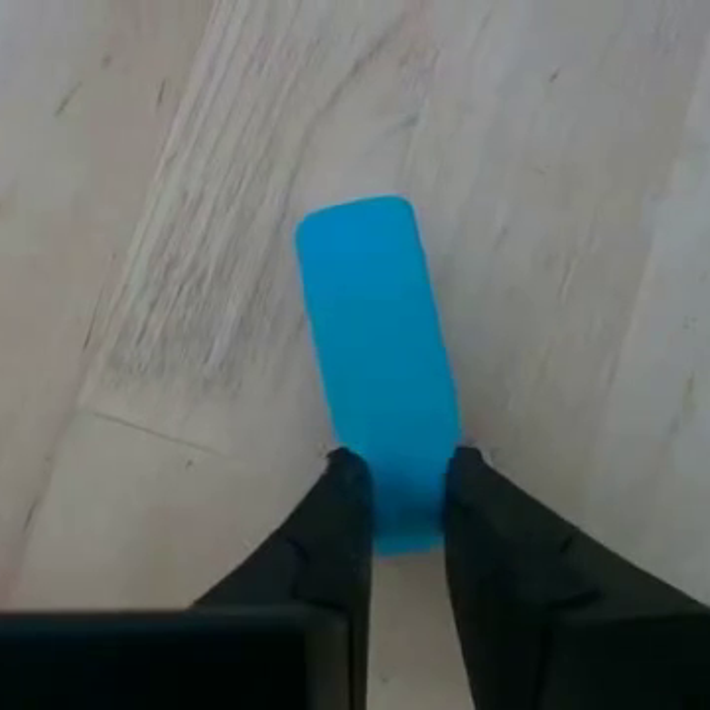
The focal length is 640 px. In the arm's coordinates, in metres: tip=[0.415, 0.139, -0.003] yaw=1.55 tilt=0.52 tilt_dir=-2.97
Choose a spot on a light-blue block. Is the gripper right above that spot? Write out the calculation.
Light-blue block: at (379, 355)
Spot straight below the gripper: (399, 475)
Gap right in the picture ≈ -0.002 m
Gap up in the picture ≈ 0.017 m
Picture right, in the arm's axes = (cos(yaw), sin(yaw)) = (cos(1.55), sin(1.55)) = (0.021, 1.000)
Picture up, in the arm's axes = (-sin(yaw), cos(yaw)) = (-1.000, 0.021)
Move = gap right * picture right + gap up * picture up = -0.002 * (0.021, 1.000) + 0.017 * (-1.000, 0.021) = (-0.017, -0.002) m
Goal = tip + move = (0.415, 0.139) + (-0.017, -0.002) = (0.398, 0.137) m
Distance to move = sqrt((-0.017)^2 + (-0.002)^2) = 0.017 m
Lined up (within 0.02 m)? 0.017 < 0.02, so yes
